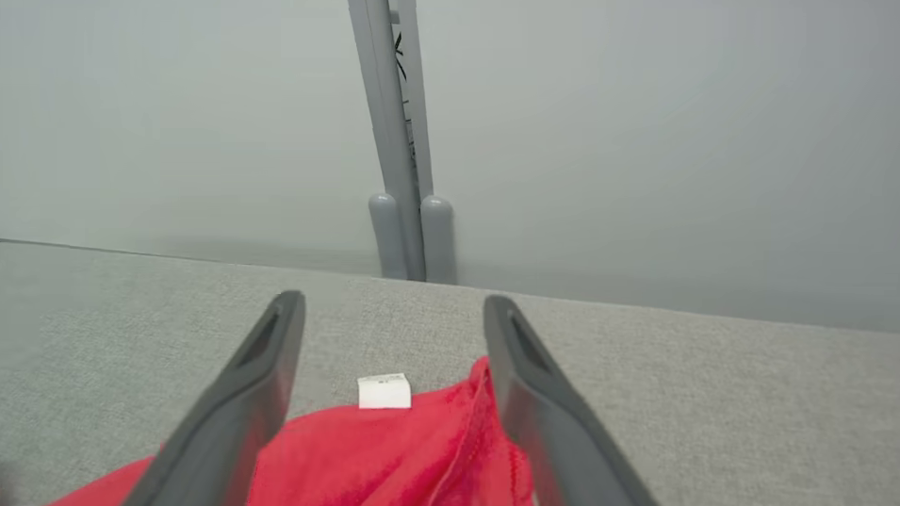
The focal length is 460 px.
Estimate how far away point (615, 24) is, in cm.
38.8
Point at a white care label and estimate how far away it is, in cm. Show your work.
Position in the image: (383, 388)
Opposite edges: (359, 392), (410, 390)
Size in the image = sqrt((410 - 359)^2 + (392 - 390)^2) = 51 px
Actual size ≈ 2.7 cm
Depth = focal length * actual size / size in the image = 460 * 2.7 / 51 = 24.4 cm
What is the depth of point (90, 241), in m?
0.928
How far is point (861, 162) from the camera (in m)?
0.396
